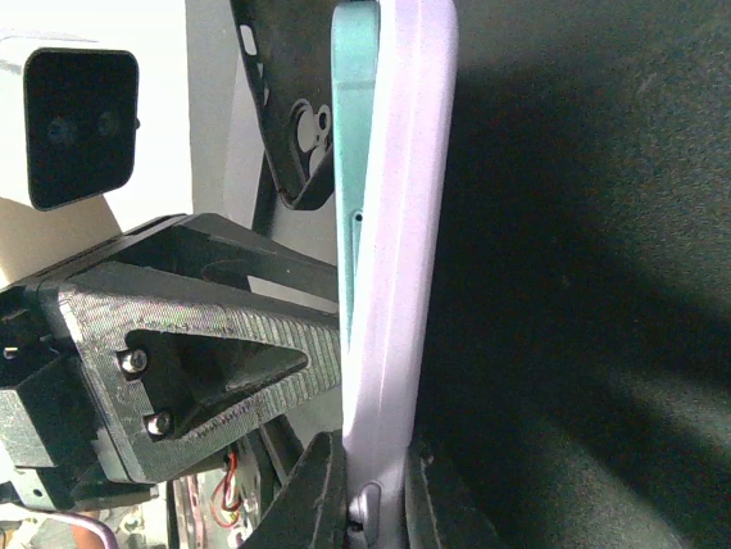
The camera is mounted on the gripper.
camera to pixel (454, 405) distance pls
1. 13.3 centimetres
2. 20.8 centimetres
3. 51.3 centimetres
4. 32.7 centimetres
Answer: 1.
What is the distance between the camera and the lilac phone case seen at (403, 230)?
1. 7.3 centimetres
2. 11.0 centimetres
3. 3.2 centimetres
4. 4.8 centimetres
Answer: 1.
For this image, determine the depth of pixel (357, 214).
1. 8.4 centimetres
2. 18.2 centimetres
Answer: 1.
What's the camera depth reading for pixel (266, 500)?
1. 16.9 centimetres
2. 32.1 centimetres
3. 61.2 centimetres
4. 8.9 centimetres
Answer: 2.
Need depth of pixel (650, 453) from the camera.
1. 2.8 centimetres
2. 4.8 centimetres
3. 8.2 centimetres
4. 14.1 centimetres
Answer: 3.
Depth estimate for pixel (58, 182), please.
1. 13.1 centimetres
2. 22.0 centimetres
Answer: 1.
